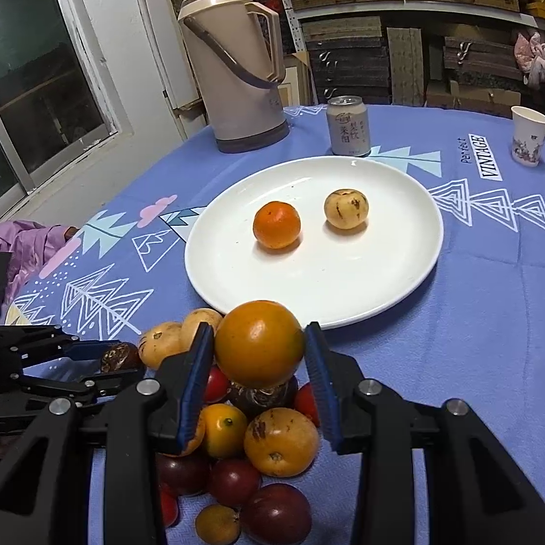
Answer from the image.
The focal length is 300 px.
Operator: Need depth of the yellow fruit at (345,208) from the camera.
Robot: 27.3 cm
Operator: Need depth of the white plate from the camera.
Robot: 27.3 cm
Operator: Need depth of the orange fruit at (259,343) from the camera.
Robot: 10.9 cm
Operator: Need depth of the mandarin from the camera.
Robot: 28.1 cm
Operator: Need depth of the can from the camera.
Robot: 39.8 cm
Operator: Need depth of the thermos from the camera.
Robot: 44.2 cm
